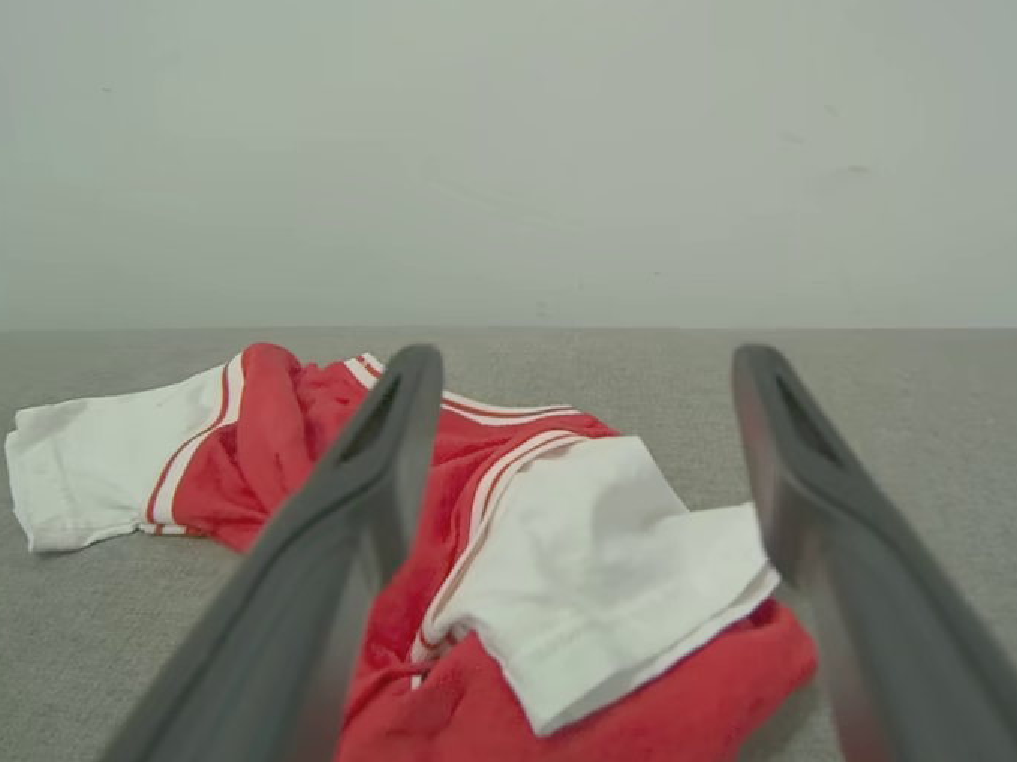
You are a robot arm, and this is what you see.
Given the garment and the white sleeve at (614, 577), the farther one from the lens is the white sleeve.
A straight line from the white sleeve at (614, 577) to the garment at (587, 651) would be 0.033 m long.
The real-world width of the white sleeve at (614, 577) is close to 0.071 m.
